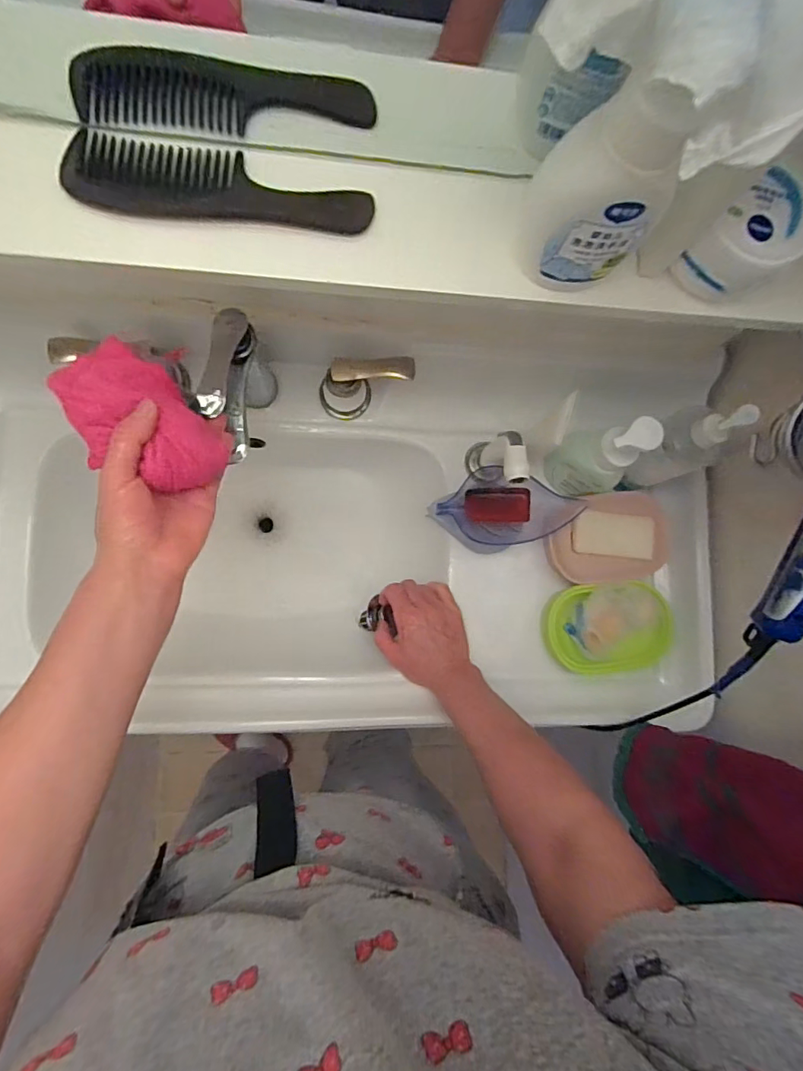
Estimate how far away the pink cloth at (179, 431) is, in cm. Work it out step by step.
Opposite edges: (82, 354), (208, 486)
Real span ≈ 14.3 cm
Span in pixels = √((208 − 82)² + (486 − 354)²) = 182 px
Focal length ≈ 500 px
Depth = focal length × real span ÷ span in pixels = 500 × 14.3 ÷ 182 = 39.3 cm
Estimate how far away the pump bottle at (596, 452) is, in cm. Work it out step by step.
Opposite edges: (543, 466), (663, 439)
Real span ≈ 14.2 cm
Span in pixels = √((663 − 543)² + (466 − 439)²) = 123 px
Depth = focal length × real span ÷ span in pixels = 500 × 14.2 ÷ 123 = 57.7 cm
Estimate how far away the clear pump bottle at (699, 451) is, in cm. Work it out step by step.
Opposite edges: (627, 469), (760, 417)
Real span ≈ 15.7 cm
Span in pixels = √((760 − 627)² + (469 − 417)²) = 143 px
Depth = focal length × real span ÷ span in pixels = 500 × 15.7 ÷ 143 = 54.9 cm
